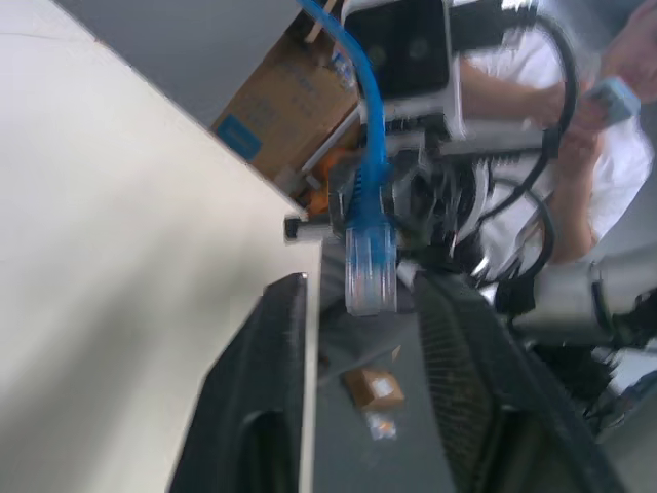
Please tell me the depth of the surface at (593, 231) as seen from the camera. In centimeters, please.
Approximately 96 cm.

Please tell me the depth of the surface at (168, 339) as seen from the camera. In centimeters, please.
Approximately 26 cm.

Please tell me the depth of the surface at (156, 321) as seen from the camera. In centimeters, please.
Approximately 27 cm.

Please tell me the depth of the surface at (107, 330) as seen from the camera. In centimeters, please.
Approximately 24 cm.

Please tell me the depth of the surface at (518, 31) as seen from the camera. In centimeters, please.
Approximately 17 cm.

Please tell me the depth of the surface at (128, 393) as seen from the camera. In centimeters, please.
Approximately 22 cm.

